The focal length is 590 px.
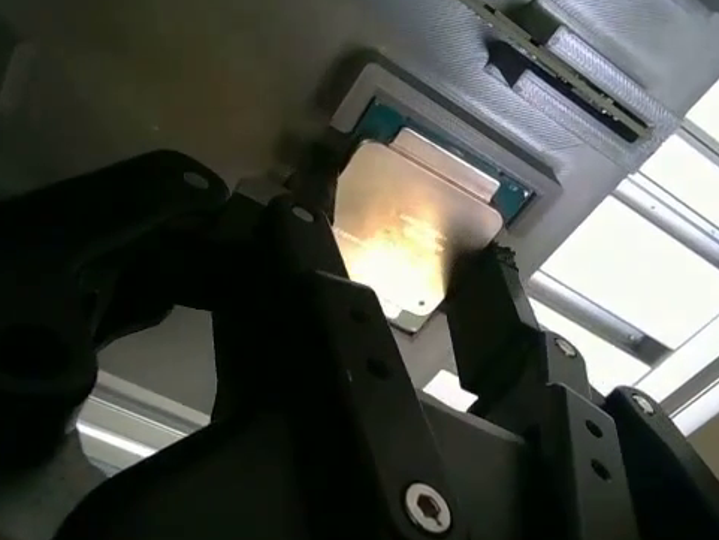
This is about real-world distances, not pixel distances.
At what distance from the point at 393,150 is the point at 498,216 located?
1.29 inches

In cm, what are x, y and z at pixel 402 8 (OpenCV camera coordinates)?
(1.0, -5.9, 13.0)

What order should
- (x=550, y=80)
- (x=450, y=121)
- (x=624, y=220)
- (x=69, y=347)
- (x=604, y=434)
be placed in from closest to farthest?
1. (x=69, y=347)
2. (x=604, y=434)
3. (x=550, y=80)
4. (x=450, y=121)
5. (x=624, y=220)

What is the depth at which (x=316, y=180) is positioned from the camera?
145mm

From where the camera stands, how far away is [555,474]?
83 millimetres

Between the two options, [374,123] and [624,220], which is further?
[624,220]

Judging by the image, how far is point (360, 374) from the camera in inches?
3.03

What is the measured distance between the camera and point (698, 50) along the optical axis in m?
0.133

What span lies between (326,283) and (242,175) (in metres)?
0.070

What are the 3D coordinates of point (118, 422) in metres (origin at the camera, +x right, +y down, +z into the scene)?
(-0.086, 0.055, 0.215)

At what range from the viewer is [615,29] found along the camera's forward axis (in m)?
0.130

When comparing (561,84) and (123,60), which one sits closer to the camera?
(561,84)

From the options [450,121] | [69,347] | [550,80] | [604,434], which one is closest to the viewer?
[69,347]

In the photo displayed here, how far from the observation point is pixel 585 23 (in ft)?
0.426

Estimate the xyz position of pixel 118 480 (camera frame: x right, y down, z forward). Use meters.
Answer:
(-0.025, 0.022, 0.063)

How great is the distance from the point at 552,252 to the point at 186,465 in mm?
126

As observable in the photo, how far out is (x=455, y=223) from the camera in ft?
0.480

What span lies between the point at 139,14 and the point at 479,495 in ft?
0.399

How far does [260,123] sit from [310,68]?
1.9cm

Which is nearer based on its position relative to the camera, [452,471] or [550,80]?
[452,471]

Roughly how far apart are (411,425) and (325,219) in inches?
2.16

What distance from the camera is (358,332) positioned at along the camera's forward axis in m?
0.085

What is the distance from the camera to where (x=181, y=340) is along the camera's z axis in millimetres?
185
